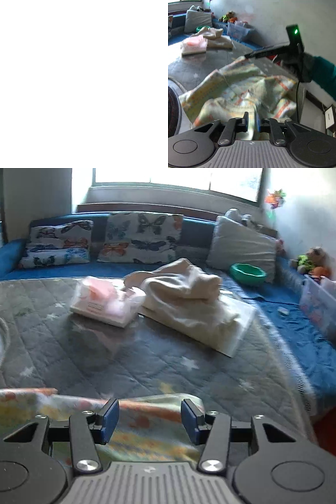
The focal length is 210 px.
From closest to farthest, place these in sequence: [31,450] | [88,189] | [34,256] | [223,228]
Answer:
[31,450], [34,256], [223,228], [88,189]

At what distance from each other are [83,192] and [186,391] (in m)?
2.374

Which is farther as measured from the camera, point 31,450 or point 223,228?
point 223,228

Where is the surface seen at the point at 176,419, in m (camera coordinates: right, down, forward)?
(0.010, 0.085, 0.206)

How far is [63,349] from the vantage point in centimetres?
29.6

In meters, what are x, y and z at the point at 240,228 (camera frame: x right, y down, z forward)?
(0.631, -0.927, 1.591)

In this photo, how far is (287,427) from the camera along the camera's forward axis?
234mm

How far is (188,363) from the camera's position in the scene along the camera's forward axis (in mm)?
309

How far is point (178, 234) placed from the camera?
1603 mm

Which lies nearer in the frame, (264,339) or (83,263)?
(264,339)

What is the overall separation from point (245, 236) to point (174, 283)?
154.6cm

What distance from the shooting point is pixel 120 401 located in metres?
0.214

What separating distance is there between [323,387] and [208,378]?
0.784 meters

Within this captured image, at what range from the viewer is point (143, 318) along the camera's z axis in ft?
1.264

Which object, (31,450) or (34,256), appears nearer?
(31,450)

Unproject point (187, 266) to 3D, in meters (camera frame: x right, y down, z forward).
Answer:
(0.046, -0.157, 0.464)

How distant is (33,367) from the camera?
10.17 inches

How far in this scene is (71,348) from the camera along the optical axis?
0.301 metres

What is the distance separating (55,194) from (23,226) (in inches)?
18.09

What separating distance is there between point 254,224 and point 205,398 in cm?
196.4

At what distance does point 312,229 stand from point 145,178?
74.62 inches

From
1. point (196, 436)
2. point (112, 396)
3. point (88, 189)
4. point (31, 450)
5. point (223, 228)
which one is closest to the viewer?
point (31, 450)

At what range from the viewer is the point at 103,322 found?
0.356 meters
